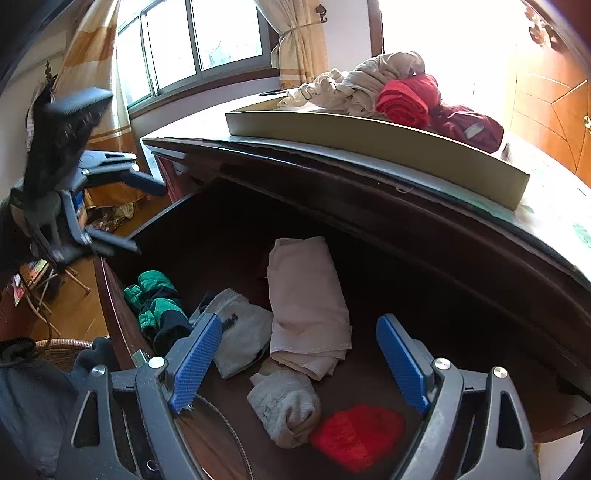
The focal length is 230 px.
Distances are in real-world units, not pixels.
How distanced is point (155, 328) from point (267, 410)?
14.2 cm

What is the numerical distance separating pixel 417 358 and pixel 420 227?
75 millimetres

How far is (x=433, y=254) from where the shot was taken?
4.72 inches

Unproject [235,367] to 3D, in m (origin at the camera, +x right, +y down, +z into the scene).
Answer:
(-0.060, 0.107, 0.191)

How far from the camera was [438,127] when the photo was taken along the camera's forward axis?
0.179 meters

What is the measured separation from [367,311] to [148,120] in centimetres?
197.4

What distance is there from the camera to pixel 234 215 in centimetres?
35.3

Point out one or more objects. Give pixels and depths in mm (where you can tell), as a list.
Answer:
- desk (554,218)
- flat cardboard tray (369,138): 137 mm
- rolled grey sock (284,406)
- open drawer (118,297)
- grey-white folded cloth (243,332): 214 mm

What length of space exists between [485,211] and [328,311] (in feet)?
0.508

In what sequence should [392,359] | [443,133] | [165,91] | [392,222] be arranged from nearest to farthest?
[392,359] → [392,222] → [443,133] → [165,91]

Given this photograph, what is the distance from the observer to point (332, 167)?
143mm

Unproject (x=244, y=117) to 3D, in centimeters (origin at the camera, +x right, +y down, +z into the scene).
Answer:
(-5.7, -14.3, 19.9)

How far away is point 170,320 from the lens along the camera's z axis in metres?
0.188

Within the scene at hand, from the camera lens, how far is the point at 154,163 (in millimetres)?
466

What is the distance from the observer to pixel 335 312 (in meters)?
0.204

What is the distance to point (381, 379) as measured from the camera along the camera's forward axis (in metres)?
0.179

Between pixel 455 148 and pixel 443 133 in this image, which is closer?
pixel 455 148

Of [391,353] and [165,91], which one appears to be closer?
[391,353]
